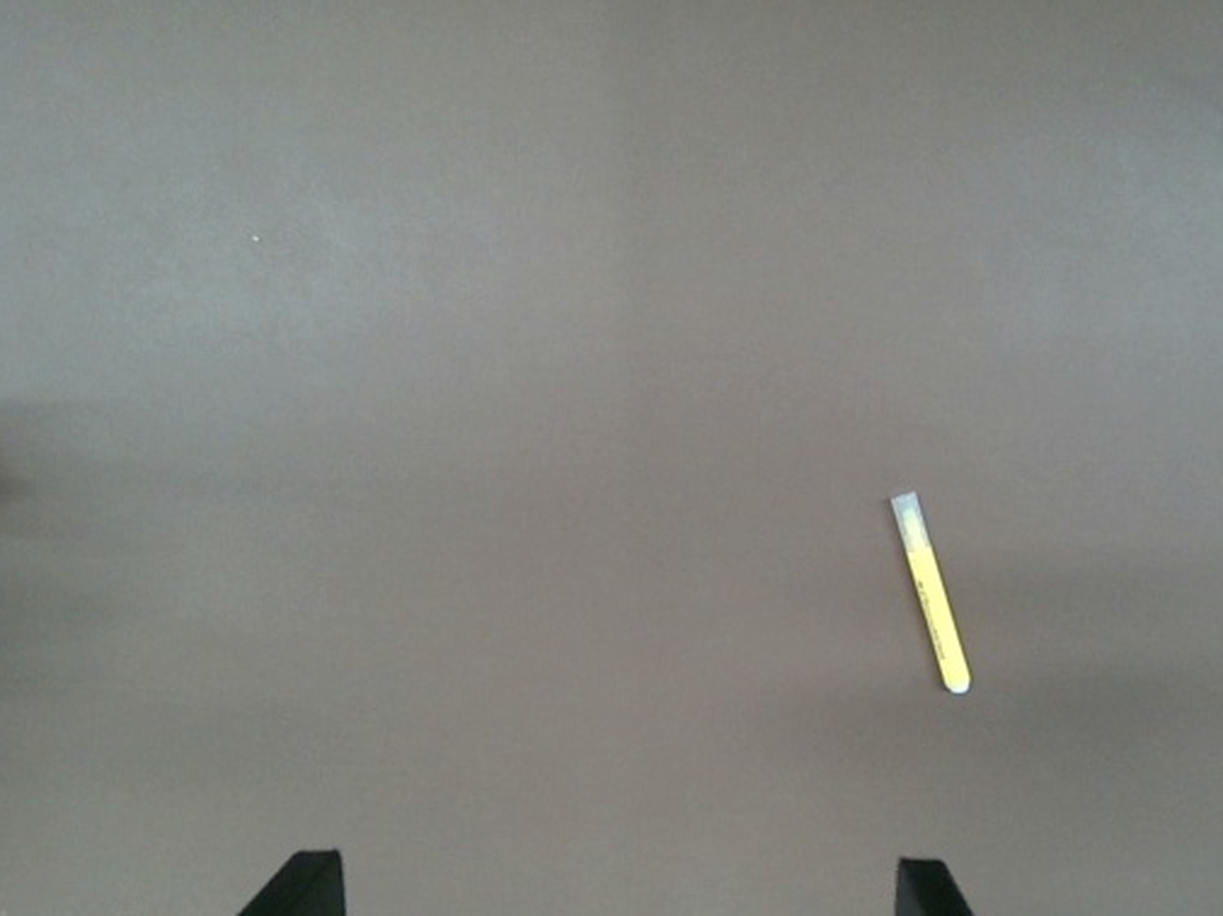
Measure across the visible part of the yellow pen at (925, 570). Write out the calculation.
Real size ≈ 13.4 cm
Edges: (903, 494), (961, 692)
Apparent size = √((961 - 903)² + (692 - 494)²) = 206 px
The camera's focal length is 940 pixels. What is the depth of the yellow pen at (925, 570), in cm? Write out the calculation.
Depth = focal length × real size / apparent size = 940 × 13.4 / 206 = 61.1 cm
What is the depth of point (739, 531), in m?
0.586
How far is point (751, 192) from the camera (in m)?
0.552
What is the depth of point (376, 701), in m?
0.597
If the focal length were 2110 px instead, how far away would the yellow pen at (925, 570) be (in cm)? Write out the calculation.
Depth = focal length × real size / apparent size = 2110 × 13.4 / 206 = 137.3 cm
